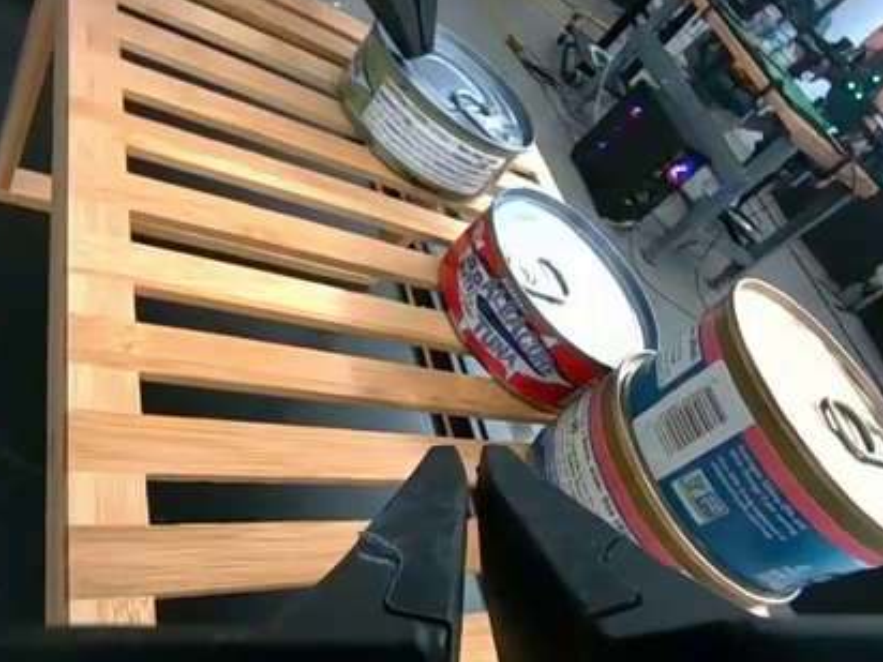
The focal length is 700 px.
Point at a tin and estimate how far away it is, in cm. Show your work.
Pixel: (774, 465)
Opposite edges: (654, 359), (821, 579)
Size in pixels = √((821 − 654)² + (579 − 359)²) = 276 px
Actual size ≈ 7.0 cm
Depth = focal length × actual size ÷ size in pixels = 700 × 7.0 ÷ 276 = 17.8 cm
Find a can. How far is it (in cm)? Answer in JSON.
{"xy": [545, 303], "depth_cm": 24.7}
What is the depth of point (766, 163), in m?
3.14
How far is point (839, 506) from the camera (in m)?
0.16
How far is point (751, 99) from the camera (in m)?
3.31
